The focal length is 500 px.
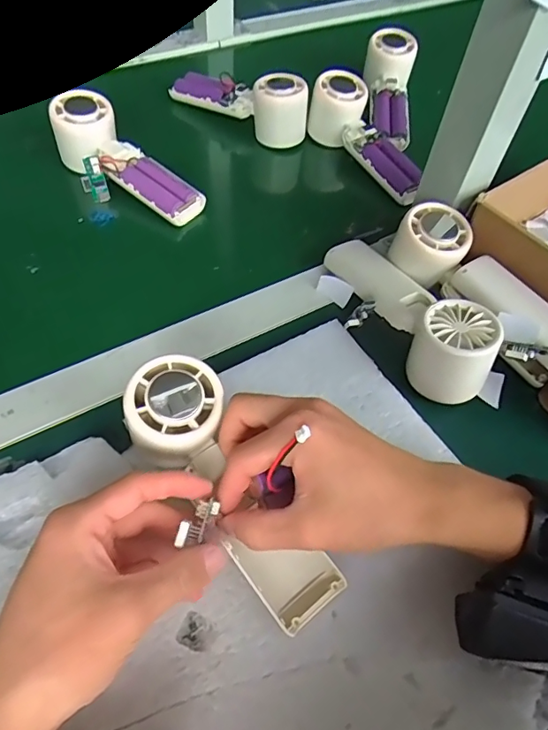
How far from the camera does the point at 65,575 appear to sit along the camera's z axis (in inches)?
8.49

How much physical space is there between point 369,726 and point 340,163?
0.497 metres

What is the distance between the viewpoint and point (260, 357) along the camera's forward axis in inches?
14.59

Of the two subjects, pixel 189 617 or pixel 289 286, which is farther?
pixel 289 286

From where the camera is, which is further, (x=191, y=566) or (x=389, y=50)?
(x=389, y=50)

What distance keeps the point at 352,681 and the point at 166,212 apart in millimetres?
384

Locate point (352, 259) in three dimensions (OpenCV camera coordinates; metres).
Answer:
(0.064, -0.087, 0.414)

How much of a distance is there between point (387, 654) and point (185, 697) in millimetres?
107

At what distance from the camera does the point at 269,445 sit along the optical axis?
0.258 meters

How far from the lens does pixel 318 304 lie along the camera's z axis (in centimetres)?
41.8

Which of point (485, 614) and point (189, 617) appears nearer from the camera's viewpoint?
point (485, 614)

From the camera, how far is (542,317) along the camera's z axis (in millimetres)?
370

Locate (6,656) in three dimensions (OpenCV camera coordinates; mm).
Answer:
(-107, 116, 201)

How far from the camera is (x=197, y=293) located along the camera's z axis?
3.094 ft

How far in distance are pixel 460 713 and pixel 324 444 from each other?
15.5 cm

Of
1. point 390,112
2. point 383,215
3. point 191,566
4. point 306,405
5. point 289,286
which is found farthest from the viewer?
point 390,112

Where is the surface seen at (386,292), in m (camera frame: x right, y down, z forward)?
(0.086, -0.055, 0.386)

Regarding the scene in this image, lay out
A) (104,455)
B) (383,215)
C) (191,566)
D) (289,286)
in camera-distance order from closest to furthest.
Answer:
(191,566)
(104,455)
(289,286)
(383,215)

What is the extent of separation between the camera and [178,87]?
56.6cm

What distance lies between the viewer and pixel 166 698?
25.3 cm

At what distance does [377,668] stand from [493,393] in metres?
0.207

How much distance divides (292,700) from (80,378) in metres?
0.238

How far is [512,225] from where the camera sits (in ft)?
1.214
